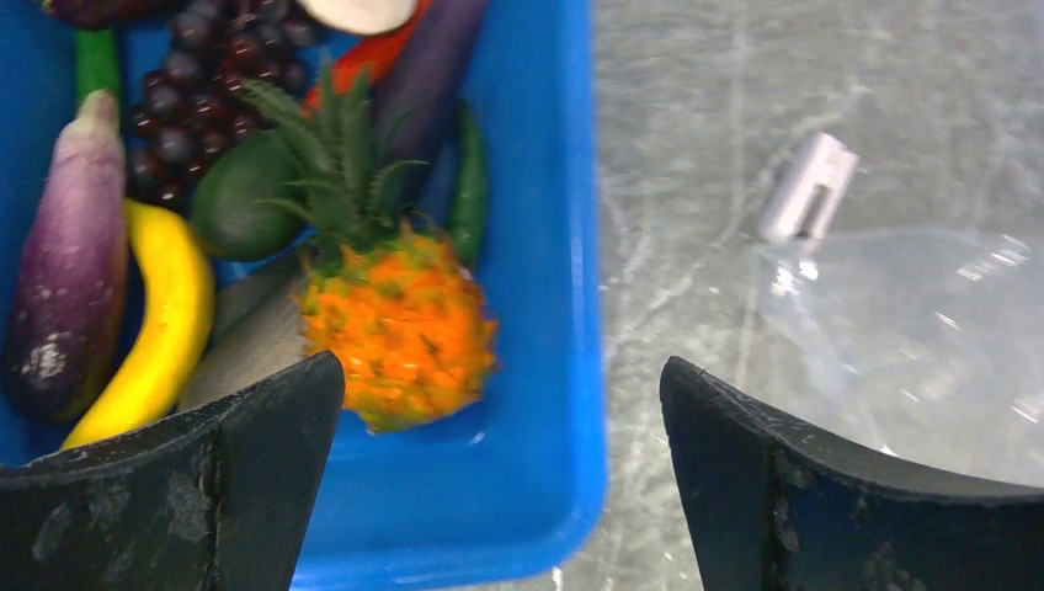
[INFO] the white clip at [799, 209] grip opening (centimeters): 4.9
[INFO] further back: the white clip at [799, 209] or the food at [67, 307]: white clip
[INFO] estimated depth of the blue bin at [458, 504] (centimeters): 27.7
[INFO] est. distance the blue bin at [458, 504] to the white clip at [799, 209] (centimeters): 33.1
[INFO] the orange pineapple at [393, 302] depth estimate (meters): 0.253
